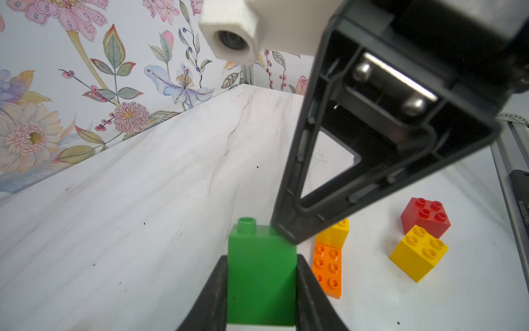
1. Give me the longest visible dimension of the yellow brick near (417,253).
4.8 centimetres
